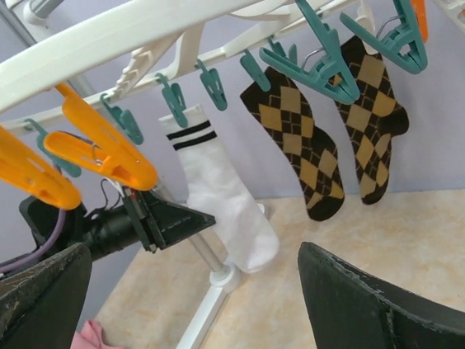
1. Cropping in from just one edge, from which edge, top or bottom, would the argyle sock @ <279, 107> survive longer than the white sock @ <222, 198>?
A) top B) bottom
B
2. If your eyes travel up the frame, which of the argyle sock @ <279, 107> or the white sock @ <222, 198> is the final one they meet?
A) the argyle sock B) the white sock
A
